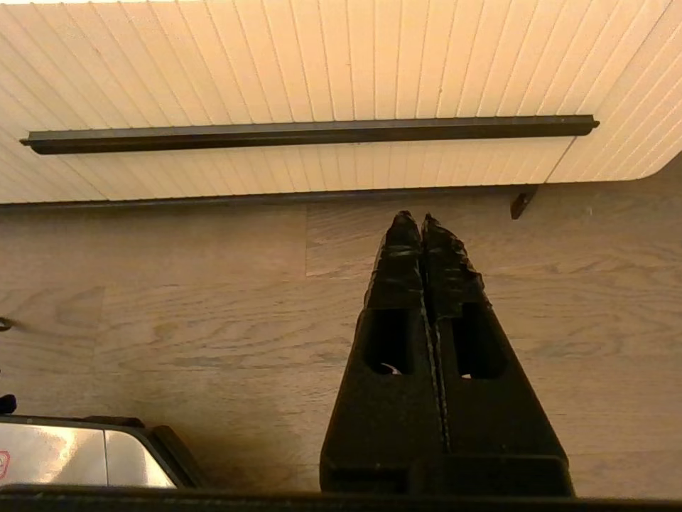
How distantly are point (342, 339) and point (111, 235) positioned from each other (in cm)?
42.9

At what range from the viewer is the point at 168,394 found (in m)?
0.709

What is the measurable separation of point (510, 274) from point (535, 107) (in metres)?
0.312

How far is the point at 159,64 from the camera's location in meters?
0.394

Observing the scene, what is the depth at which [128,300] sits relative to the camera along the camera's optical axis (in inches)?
29.94

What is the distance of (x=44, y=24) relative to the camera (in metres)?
0.358

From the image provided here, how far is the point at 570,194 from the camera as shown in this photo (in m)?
0.714

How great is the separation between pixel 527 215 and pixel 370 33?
466 mm

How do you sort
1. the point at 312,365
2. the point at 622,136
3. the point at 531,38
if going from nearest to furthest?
the point at 531,38 < the point at 622,136 < the point at 312,365

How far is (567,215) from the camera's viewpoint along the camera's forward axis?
2.323 feet

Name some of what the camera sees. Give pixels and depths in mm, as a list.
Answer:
- wood floor [629,320]: 640 mm
- closed drawer [317,70]: 400 mm

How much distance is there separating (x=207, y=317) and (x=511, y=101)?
1.803 feet

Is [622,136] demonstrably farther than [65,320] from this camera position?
No

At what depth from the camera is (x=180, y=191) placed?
0.614m

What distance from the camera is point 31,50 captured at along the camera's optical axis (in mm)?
382

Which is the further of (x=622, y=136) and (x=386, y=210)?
(x=386, y=210)

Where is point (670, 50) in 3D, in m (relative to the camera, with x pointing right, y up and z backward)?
(0.276, 0.173, -0.362)

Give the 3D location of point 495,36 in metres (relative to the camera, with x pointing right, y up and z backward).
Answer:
(0.123, 0.175, -0.356)
